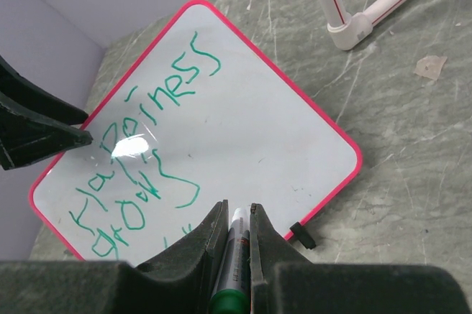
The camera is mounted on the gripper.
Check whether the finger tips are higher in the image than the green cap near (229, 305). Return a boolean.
True

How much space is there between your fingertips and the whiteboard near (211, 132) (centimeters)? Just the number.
23.3

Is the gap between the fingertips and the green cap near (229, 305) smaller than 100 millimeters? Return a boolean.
True

